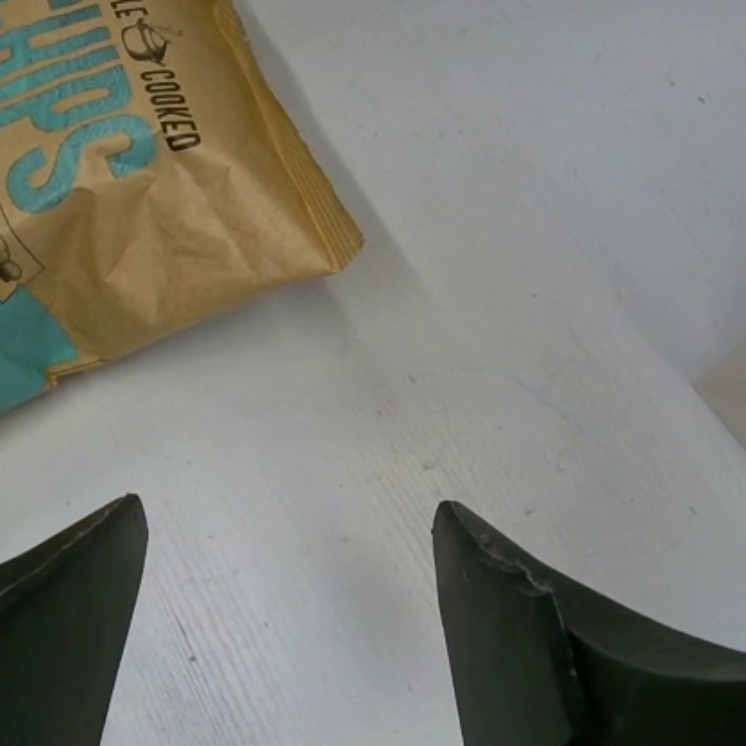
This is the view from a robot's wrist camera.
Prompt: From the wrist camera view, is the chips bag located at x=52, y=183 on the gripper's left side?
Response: Yes

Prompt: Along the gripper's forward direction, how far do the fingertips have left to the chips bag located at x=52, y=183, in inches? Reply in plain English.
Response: Projected onto the approach axis, the distance from the fingertips to the chips bag located at x=52, y=183 comes to 5.4 inches.

